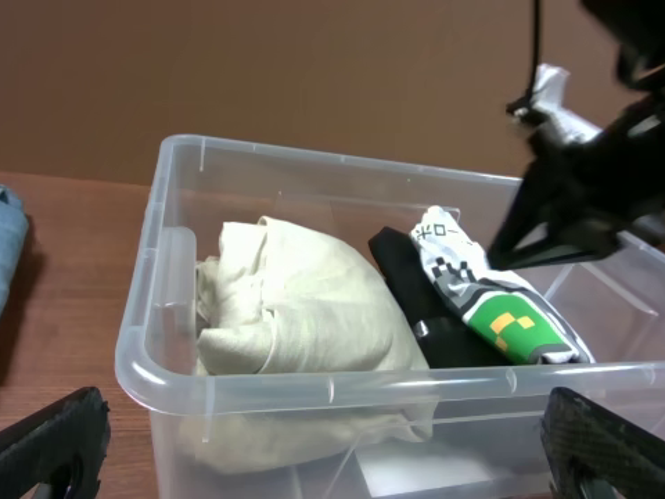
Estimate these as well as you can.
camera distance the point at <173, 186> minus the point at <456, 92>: -11.4 in
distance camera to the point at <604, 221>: 10.4 in
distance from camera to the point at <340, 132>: 23.3 in
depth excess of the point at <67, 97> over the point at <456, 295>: 6.2 in
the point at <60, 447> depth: 3.1 in
